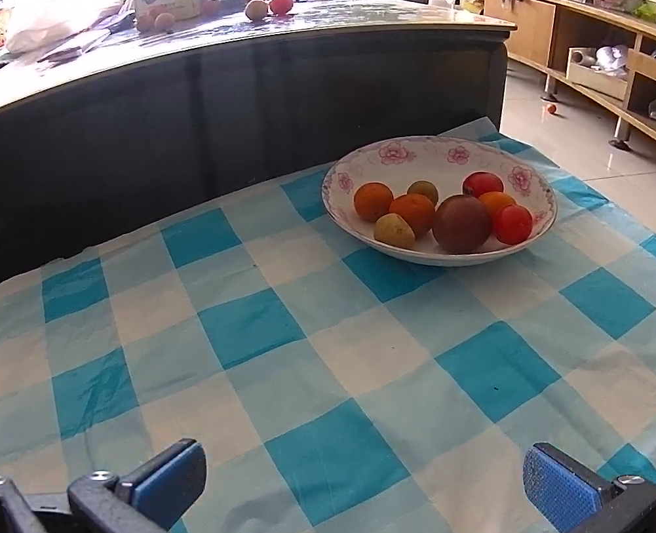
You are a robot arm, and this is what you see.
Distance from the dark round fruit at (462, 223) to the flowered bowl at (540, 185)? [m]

0.098

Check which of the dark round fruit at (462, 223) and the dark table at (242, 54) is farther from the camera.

dark table

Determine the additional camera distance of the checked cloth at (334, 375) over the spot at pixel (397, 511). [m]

0.068

